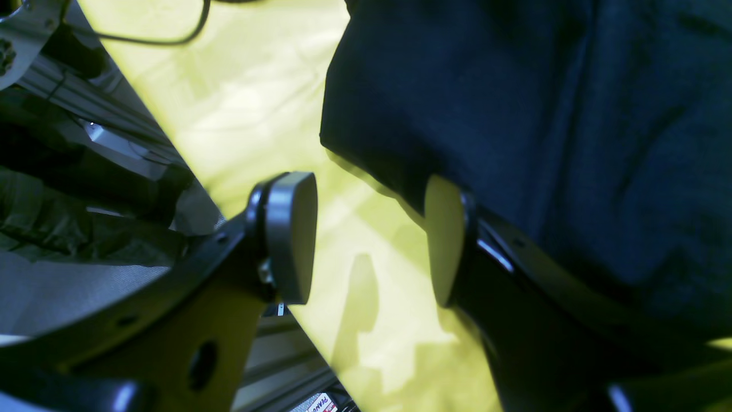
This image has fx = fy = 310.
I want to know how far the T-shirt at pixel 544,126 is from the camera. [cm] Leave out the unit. 19
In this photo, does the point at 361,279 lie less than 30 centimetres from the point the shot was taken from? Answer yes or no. yes
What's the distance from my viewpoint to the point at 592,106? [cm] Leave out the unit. 18
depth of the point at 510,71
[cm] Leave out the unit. 19
